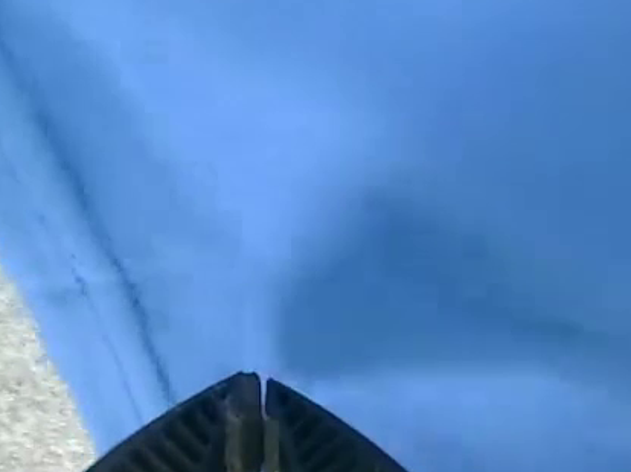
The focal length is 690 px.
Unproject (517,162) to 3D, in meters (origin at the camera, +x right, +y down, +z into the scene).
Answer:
(0.037, -0.013, 0.127)

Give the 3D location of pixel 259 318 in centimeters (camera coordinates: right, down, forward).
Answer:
(-1.2, 1.8, 14.4)

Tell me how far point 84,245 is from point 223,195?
0.106 ft

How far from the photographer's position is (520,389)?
151 mm

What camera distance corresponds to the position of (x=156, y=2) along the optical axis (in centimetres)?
11.5

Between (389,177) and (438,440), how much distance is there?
68 millimetres

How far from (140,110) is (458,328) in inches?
2.98

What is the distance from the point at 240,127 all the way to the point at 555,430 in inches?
4.07

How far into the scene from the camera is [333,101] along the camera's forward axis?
0.403ft

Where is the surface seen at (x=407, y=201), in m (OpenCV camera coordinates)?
(0.018, -0.007, 0.133)

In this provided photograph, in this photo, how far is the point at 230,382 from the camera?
0.417 feet

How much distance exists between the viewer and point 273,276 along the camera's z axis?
14.0 centimetres

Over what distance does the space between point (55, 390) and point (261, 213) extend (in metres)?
0.075

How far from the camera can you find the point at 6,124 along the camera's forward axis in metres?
0.129

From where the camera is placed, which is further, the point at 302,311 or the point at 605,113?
the point at 302,311

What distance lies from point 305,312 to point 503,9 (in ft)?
0.223

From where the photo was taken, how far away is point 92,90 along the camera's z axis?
0.408ft

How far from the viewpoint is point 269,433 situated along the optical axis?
4.68 inches

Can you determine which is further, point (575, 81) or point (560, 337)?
point (560, 337)

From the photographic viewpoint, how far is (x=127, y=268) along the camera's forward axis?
0.465ft

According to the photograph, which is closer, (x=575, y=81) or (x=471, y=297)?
(x=575, y=81)
